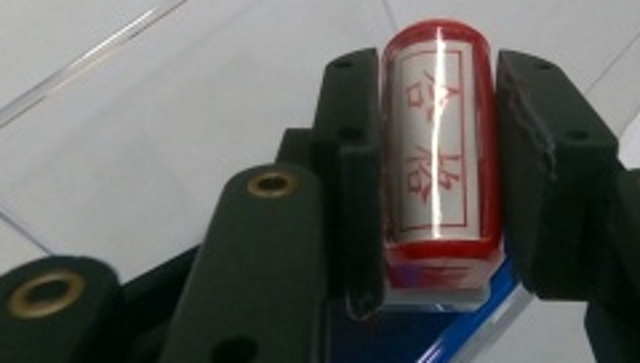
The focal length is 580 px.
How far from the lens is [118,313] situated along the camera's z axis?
68mm

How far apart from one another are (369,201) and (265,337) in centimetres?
3.3

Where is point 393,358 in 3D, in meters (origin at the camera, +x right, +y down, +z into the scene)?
(0.025, 0.058, 0.190)

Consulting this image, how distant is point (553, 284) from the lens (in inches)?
3.42

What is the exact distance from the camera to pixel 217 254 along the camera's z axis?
0.225 feet

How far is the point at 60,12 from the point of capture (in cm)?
29.6

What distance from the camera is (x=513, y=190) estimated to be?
3.79 inches

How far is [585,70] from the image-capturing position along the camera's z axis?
0.789 feet

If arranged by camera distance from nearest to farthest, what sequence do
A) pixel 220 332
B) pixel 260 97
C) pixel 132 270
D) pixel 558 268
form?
1. pixel 220 332
2. pixel 558 268
3. pixel 132 270
4. pixel 260 97

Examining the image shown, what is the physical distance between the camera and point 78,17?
293 mm

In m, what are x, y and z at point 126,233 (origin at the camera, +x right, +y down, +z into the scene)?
(-0.074, 0.020, 0.240)

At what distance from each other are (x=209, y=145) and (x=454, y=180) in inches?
6.62

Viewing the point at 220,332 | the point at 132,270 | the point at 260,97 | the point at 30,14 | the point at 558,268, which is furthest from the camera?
the point at 30,14

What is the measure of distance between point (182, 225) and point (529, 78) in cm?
17.0

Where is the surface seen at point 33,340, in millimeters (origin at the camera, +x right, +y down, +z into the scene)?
(-27, 15, 60)

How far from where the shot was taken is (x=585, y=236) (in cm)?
8.3

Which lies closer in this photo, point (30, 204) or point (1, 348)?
point (1, 348)

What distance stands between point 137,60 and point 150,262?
9.9cm

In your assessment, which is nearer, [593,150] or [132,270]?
[593,150]

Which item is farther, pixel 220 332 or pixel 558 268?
pixel 558 268

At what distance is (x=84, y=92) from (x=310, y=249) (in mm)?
234

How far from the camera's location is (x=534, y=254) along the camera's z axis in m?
0.09

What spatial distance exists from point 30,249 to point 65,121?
0.06 metres
